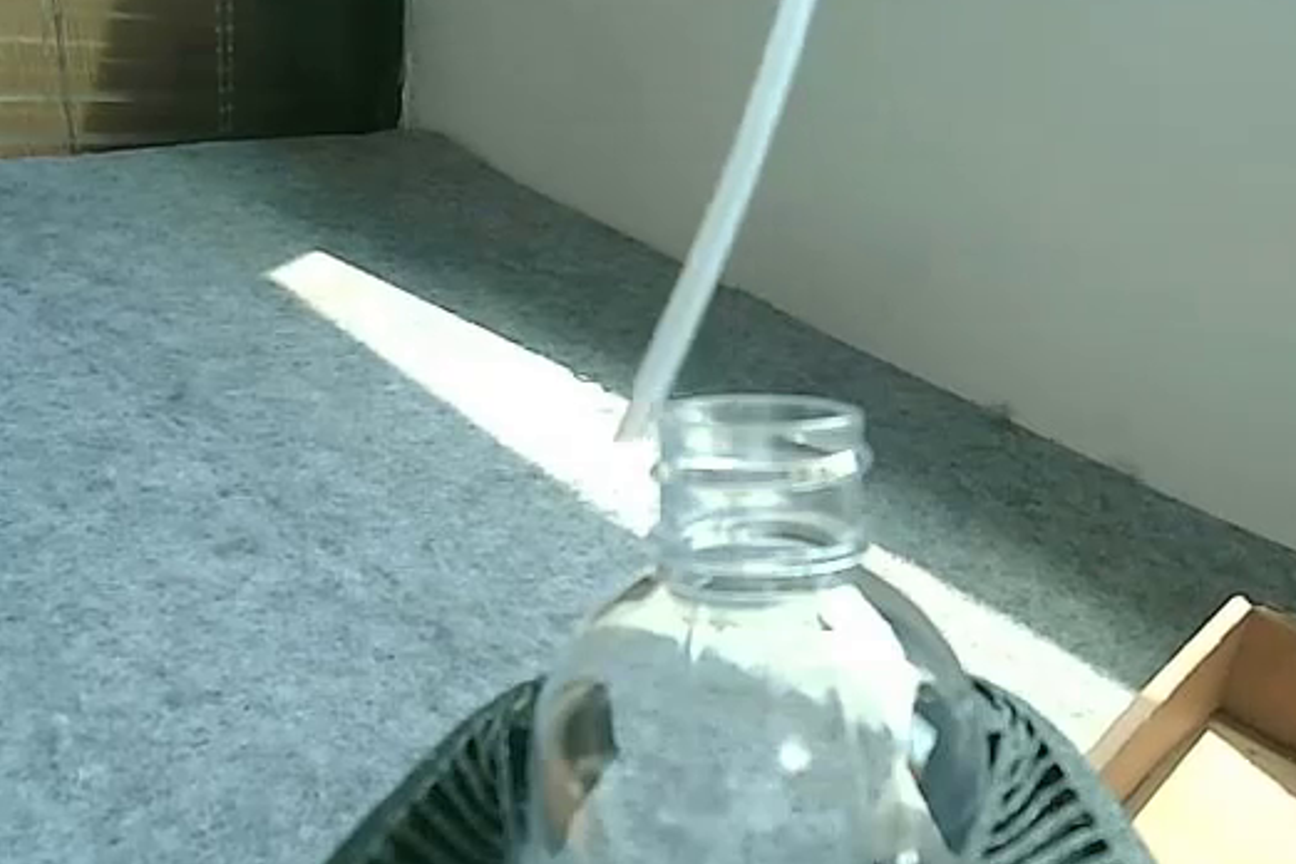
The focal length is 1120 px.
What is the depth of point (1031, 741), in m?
0.108
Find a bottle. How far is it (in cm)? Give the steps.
Location: (681, 785)
Edge pixels: (535, 737), (984, 737)
Apparent span = 984 - 535 = 449 px
Physical span ≈ 4.3 cm
Distance from the camera = focal length × physical span / apparent span = 1120 × 4.3 / 449 = 10.7 cm
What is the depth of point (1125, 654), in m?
0.381
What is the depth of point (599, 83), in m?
0.624
